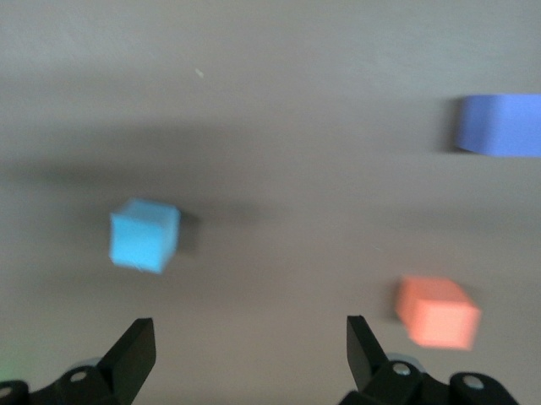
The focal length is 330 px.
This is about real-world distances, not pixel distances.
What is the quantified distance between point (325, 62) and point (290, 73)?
40 millimetres

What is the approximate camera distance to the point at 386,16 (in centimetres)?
34.4

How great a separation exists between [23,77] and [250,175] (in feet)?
0.960

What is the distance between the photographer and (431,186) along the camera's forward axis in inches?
15.75

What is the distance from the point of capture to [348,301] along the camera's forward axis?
18.06 inches

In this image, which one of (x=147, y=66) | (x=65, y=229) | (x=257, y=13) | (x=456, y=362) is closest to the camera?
(x=257, y=13)

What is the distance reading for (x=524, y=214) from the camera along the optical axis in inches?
15.94

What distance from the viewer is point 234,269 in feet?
1.484

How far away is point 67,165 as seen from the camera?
16.38 inches

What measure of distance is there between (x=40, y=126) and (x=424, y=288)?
53.1 cm

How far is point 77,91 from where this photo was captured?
1.269 ft

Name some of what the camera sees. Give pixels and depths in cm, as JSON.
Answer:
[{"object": "purple block", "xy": [501, 125], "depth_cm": 31.6}]

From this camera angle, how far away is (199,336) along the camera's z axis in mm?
492

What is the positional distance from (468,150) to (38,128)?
0.524 m

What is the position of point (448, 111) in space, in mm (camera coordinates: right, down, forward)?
(200, -105, 370)

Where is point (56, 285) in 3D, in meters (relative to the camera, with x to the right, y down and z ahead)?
(-0.318, 0.120, 0.476)

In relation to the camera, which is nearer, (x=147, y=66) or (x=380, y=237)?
(x=147, y=66)

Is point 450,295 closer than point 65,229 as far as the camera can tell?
Yes
